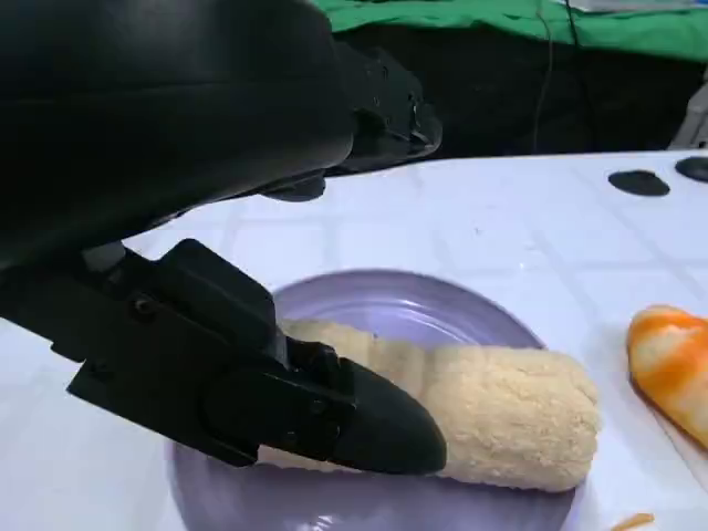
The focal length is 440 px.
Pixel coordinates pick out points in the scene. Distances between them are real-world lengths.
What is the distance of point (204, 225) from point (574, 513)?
0.356 m

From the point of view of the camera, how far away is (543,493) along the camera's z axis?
0.192 m

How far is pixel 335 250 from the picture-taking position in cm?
36.6

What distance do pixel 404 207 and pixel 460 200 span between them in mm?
57

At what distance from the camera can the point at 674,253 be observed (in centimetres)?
34.8

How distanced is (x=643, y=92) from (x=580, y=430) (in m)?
0.765

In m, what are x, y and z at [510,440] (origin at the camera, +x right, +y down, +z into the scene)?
(0.059, 0.068, 0.169)

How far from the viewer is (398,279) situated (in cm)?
29.7

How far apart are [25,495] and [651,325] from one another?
0.341 meters

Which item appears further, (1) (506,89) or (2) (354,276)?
(1) (506,89)

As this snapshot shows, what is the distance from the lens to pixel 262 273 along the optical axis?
0.343 m

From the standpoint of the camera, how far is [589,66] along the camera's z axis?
707 millimetres

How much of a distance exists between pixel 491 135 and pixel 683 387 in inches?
25.06

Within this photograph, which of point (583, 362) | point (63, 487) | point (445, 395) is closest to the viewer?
point (445, 395)

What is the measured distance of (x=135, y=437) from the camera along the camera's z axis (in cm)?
23.1

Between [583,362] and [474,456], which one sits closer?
[474,456]

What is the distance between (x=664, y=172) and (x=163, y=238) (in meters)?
0.518

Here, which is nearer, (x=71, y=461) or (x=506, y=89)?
(x=71, y=461)

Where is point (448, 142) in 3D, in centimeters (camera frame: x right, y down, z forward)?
(16.1, -22.8, 78.9)

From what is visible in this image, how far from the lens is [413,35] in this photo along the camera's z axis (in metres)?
0.709

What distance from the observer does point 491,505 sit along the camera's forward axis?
7.63 inches

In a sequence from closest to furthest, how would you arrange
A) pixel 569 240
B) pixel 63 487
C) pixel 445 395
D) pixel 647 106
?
pixel 445 395, pixel 63 487, pixel 569 240, pixel 647 106

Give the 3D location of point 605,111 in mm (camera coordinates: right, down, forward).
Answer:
(425, -271, 745)
